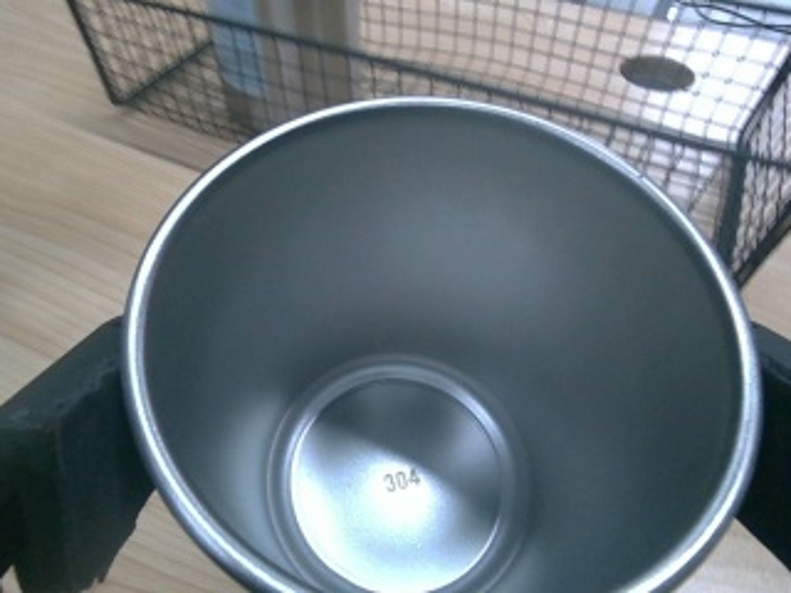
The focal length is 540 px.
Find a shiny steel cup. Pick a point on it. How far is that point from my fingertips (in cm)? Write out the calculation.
Where the fingertips would meet: pixel (417, 327), depth ≈ 11.2 cm
Shiny steel cup: pixel (443, 371), depth ≈ 11.9 cm
Ahead = object depth - fingertip depth = 11.9 - 11.2 = 0.7 cm
Right of the fingertips ≈ 0.6 cm
Down from the fingertips ≈ 1.0 cm
Straight-line distance = sqrt(ahead^2 + right^2 + down^2) = sqrt(0.7^2 + 0.6^2 + 1.0^2) = 1.4 cm
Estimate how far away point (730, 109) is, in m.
0.342
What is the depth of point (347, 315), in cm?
10.8
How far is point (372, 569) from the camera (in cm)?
9.7
